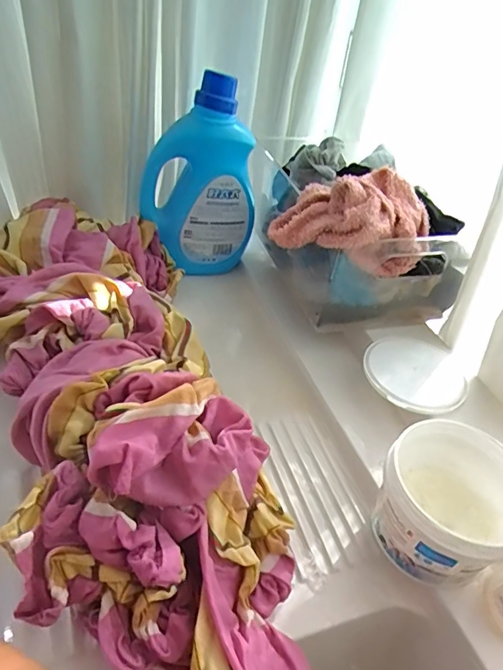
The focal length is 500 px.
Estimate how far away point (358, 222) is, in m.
0.529
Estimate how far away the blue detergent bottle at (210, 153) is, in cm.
71.9
